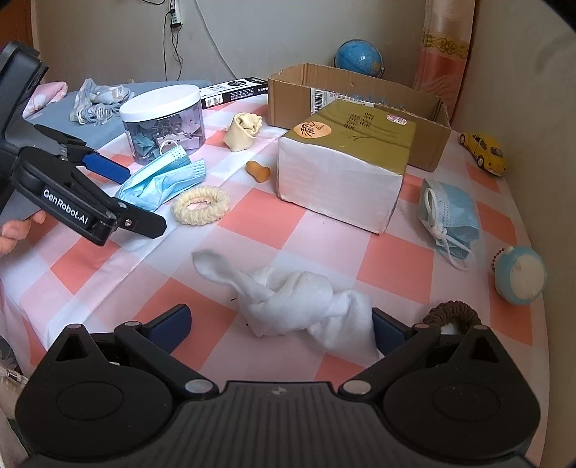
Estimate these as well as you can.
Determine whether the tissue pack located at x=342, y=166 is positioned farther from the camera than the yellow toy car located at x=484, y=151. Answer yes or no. no
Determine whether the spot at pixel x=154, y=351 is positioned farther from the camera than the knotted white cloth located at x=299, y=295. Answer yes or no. no
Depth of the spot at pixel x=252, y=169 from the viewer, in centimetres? about 24.8 centimetres
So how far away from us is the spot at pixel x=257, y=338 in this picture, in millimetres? about 145 millimetres
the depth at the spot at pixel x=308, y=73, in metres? about 0.373 metres
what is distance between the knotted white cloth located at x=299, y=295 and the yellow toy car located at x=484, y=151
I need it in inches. about 15.3 inches
